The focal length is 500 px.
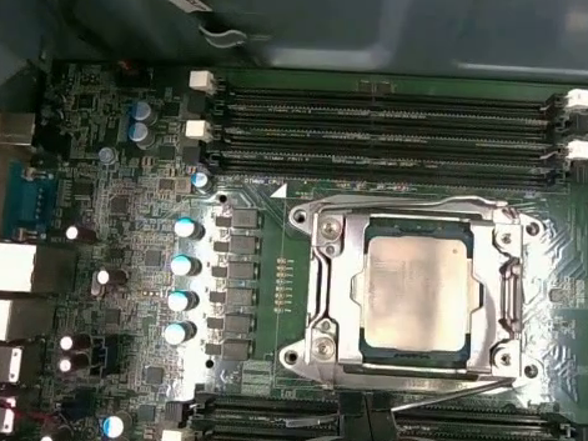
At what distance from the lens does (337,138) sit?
0.203m

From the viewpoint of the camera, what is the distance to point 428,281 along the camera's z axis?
0.186 meters

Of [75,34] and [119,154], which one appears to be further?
[119,154]

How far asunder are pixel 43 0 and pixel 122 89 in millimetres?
51

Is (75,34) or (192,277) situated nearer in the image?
(75,34)

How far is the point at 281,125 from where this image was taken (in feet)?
0.669

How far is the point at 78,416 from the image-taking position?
0.189m

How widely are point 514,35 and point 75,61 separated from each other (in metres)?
0.179

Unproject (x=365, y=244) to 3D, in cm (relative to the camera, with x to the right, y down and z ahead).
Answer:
(2.8, 0.9, 19.3)

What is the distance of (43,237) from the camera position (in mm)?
208

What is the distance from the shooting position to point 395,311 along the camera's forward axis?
18.6cm

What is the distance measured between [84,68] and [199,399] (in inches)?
5.77

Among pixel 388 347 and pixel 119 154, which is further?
pixel 119 154

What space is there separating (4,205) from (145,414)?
9.8cm

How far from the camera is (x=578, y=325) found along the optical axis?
0.187 metres

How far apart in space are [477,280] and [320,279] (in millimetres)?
61

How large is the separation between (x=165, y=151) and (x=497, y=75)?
141 mm

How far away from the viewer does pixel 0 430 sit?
0.611 ft

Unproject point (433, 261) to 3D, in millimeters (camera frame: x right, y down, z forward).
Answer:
(54, 16, 187)

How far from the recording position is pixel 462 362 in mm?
184

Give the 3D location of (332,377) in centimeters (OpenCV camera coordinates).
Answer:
(1.5, 6.1, 19.1)
